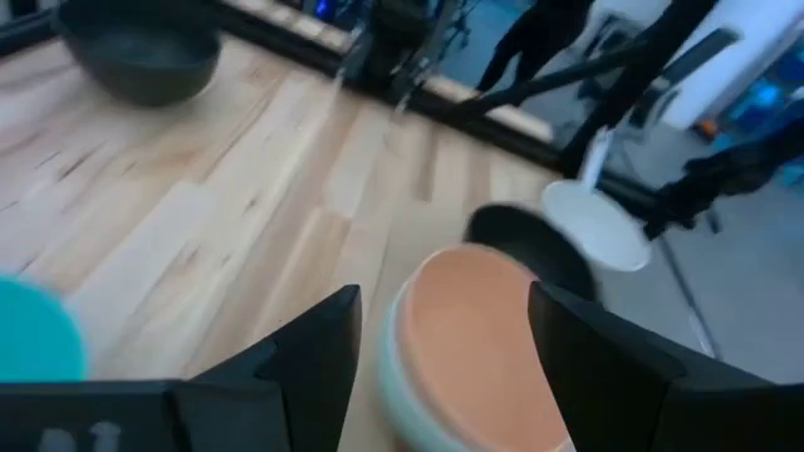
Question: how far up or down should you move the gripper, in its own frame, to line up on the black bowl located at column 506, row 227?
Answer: 101 millimetres down

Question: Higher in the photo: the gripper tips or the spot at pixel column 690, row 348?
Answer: The gripper tips

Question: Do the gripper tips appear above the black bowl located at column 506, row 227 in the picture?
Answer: No

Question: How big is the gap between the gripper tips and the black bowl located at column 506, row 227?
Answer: About 370 millimetres

